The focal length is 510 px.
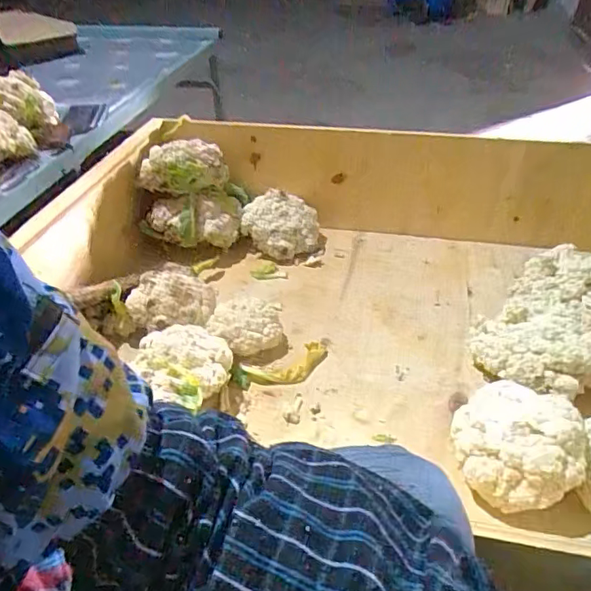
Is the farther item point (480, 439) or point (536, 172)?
point (536, 172)

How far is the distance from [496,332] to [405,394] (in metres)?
0.213

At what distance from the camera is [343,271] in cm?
119.9

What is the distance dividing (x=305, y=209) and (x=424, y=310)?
0.375 m

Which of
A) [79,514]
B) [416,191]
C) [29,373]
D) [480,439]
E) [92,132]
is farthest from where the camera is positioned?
[416,191]

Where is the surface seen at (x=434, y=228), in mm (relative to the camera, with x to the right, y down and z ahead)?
(354, -172, 1306)

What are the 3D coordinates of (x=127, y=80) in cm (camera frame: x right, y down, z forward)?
(-44.7, -57.2, 135.9)

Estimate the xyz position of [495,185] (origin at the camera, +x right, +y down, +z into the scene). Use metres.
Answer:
(0.475, -0.262, 1.213)

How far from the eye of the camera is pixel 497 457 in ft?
2.324

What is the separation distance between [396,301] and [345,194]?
1.029ft

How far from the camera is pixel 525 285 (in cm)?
104.9

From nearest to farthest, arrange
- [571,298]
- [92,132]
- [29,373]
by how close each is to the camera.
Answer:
[29,373] → [571,298] → [92,132]

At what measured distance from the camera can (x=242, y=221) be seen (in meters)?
1.212

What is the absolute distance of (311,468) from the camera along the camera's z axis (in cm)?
29.5

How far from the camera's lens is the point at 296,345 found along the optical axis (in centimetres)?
99.4

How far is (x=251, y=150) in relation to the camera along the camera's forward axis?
47.92 inches

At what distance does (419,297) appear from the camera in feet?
3.651

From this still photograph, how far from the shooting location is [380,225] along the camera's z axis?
4.295 ft

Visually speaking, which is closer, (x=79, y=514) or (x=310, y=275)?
(x=79, y=514)

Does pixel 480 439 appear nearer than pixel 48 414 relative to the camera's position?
No

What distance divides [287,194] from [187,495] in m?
1.045

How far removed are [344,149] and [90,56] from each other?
781mm

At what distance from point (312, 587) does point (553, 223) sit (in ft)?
4.072
